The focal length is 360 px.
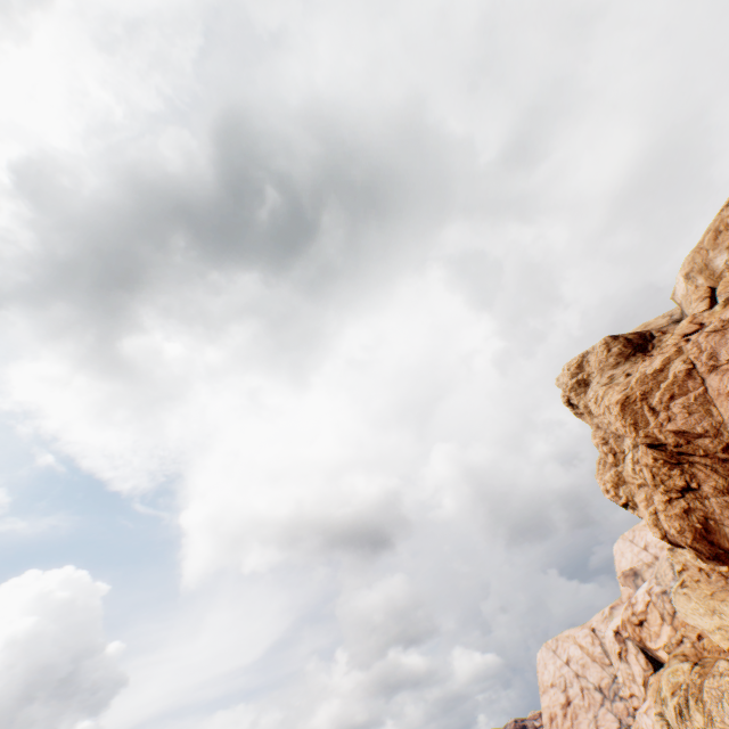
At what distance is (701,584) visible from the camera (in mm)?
59531

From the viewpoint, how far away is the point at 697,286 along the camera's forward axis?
29.5 m

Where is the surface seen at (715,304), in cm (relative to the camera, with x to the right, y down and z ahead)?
(2611, -444, 2708)

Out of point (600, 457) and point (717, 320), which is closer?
point (717, 320)

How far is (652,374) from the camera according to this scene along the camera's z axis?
2305cm

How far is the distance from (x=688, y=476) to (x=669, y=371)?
6.20m

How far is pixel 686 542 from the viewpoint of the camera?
2191 cm

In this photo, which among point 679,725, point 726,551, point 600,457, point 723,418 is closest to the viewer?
point 723,418

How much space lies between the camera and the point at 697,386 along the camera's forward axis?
68.1 ft

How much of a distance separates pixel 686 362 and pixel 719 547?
10604mm

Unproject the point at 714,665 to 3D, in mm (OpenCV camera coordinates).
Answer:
(55824, 48018, 58094)

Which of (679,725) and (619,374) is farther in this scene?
(679,725)

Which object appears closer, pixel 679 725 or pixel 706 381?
pixel 706 381

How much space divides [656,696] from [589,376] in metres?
70.9

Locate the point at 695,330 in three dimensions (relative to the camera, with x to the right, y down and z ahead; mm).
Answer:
(23078, -2344, 25422)

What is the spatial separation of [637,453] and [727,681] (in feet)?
205

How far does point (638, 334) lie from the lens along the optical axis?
33.8 m

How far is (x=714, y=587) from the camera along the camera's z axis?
189ft

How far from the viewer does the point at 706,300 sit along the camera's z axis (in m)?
27.5

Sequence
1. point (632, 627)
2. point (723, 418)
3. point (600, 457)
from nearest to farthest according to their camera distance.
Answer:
point (723, 418), point (600, 457), point (632, 627)

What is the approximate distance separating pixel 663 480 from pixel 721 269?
57.9ft

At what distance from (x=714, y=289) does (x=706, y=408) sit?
47.1ft

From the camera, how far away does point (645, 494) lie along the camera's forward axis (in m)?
24.5
